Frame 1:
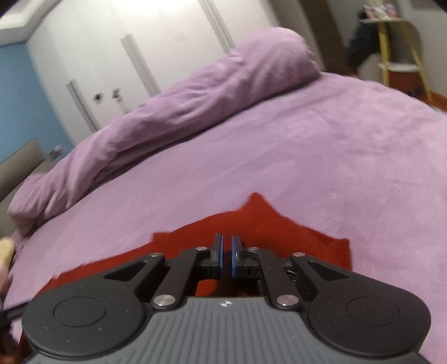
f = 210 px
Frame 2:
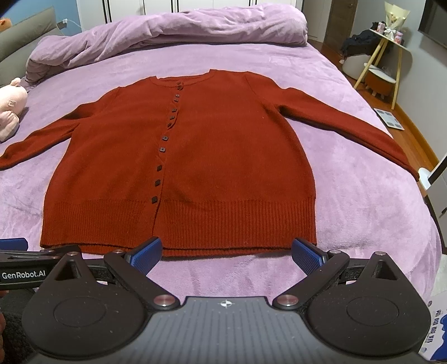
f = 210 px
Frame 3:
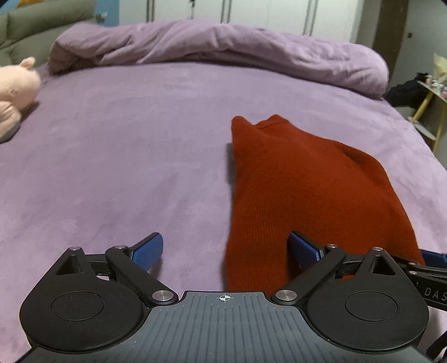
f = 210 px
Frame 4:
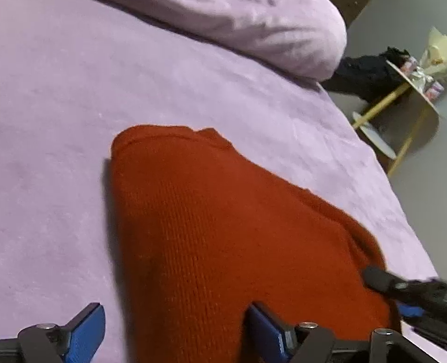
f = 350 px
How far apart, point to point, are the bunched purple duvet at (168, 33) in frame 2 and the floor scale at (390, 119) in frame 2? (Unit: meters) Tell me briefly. Just about 1.818 m.
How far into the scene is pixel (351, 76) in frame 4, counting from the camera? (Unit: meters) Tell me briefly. 2.054 m from the camera.
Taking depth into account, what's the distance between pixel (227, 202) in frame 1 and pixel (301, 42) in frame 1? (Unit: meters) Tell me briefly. approx 0.531 m
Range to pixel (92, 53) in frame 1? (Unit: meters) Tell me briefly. About 1.379 m.
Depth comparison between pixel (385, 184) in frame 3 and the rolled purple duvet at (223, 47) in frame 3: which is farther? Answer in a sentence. The rolled purple duvet at (223, 47) in frame 3 is farther.
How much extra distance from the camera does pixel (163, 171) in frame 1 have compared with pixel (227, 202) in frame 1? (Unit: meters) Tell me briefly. By about 0.190 m.
